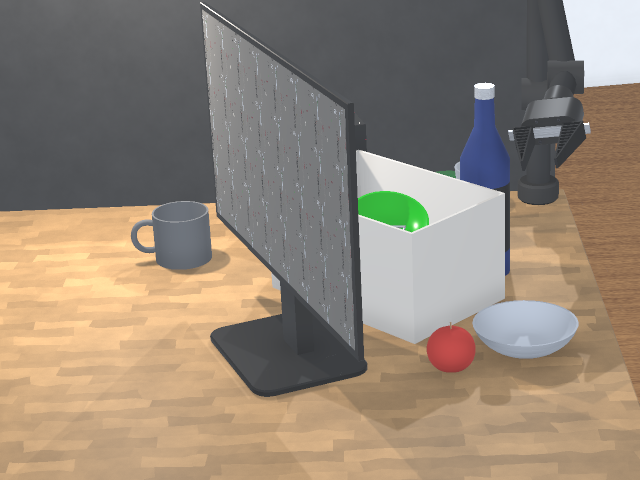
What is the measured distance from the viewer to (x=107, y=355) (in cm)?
232.0

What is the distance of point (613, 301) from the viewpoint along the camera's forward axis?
13.740 feet

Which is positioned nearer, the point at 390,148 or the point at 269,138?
the point at 269,138

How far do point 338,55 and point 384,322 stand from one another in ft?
2.51

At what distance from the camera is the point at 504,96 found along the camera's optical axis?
2.98 metres

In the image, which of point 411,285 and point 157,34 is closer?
point 411,285

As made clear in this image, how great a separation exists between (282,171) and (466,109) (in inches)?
35.90

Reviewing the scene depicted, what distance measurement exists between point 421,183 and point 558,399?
1.580 ft

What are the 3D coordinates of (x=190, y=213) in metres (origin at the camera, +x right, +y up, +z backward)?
(-0.212, 0.043, -2.644)

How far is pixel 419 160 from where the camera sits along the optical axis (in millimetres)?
3030

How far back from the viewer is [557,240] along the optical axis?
262.6 centimetres

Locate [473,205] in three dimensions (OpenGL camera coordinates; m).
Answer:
(0.221, 0.050, -2.328)

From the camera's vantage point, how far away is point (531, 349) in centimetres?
220.3

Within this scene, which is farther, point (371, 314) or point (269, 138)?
point (371, 314)

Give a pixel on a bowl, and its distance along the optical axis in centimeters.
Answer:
(525, 328), 231.9 centimeters

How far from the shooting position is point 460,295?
7.722 ft

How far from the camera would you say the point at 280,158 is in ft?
7.04

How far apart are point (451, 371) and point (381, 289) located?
0.606 feet
